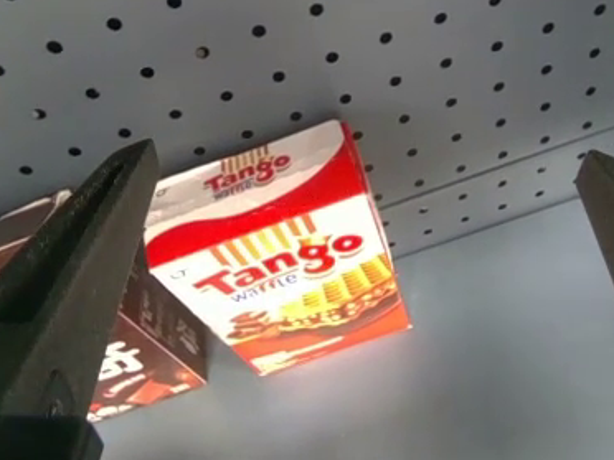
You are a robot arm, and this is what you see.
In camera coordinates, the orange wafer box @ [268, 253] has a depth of 9 in.
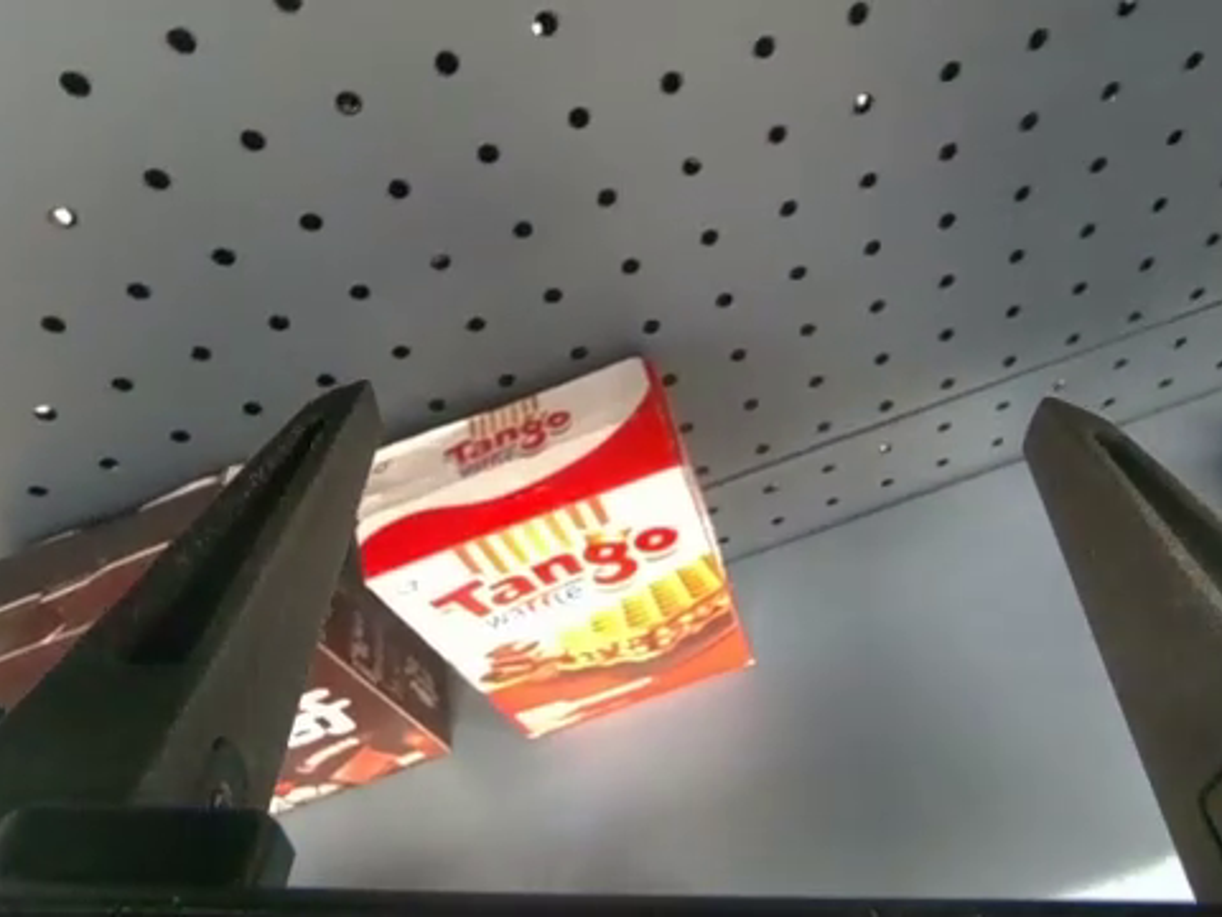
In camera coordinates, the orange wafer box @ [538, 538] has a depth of 10 in.
